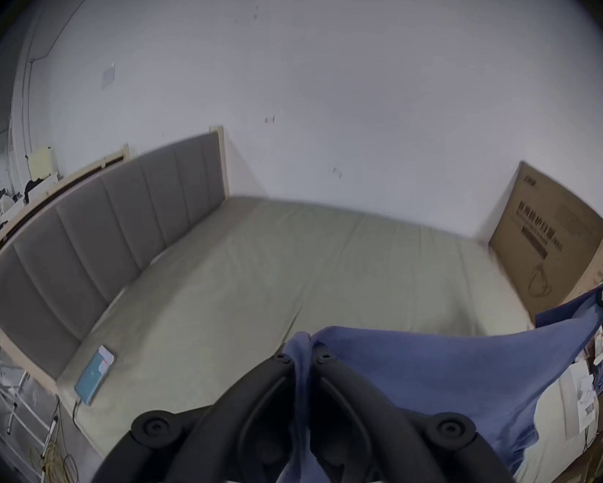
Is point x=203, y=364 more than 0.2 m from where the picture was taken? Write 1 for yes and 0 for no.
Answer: 1
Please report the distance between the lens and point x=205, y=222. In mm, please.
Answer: Roughly 853 mm.
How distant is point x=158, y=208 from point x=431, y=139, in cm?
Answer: Roughly 111.6 cm.
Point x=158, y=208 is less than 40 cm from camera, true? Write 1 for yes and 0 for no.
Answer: 0
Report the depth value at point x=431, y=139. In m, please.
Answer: Roughly 0.712 m.
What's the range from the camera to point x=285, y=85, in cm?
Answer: Roughly 75.1 cm.
